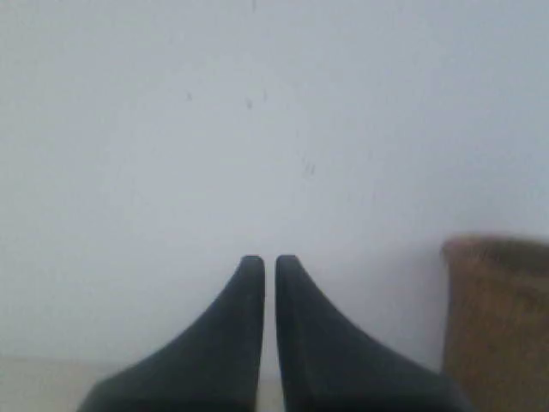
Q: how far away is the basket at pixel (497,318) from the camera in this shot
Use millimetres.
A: 483 mm
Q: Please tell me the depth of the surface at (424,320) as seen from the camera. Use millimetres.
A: 701 mm
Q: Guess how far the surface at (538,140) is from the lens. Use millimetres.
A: 673 mm
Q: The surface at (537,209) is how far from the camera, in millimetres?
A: 688 mm
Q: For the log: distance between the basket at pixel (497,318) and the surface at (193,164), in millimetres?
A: 459 mm
